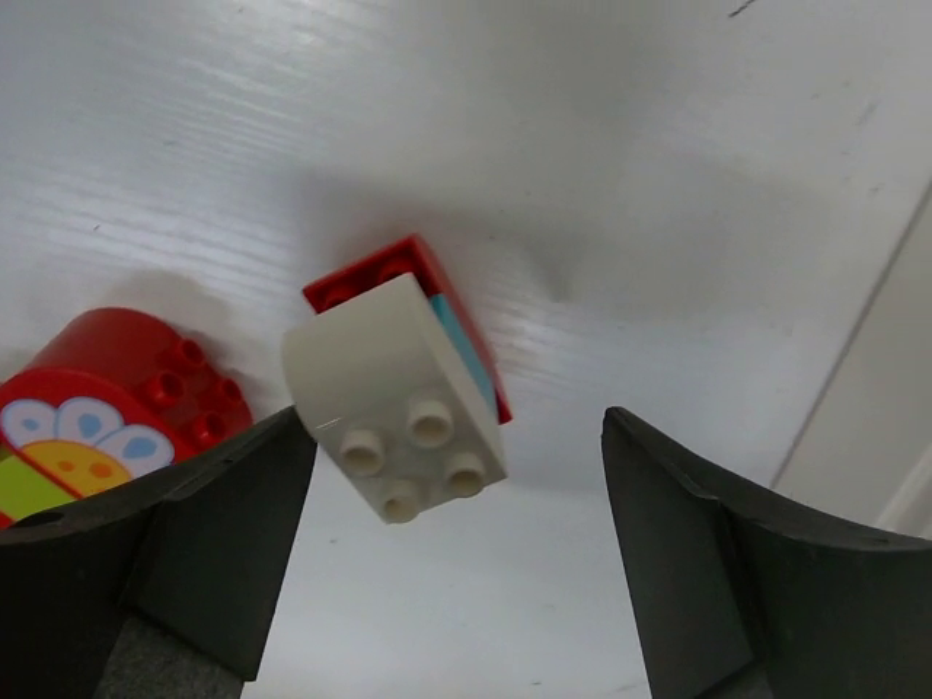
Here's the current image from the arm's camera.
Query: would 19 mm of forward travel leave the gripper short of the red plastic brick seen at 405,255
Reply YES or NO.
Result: YES
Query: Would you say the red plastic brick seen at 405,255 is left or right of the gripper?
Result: Easy: left.
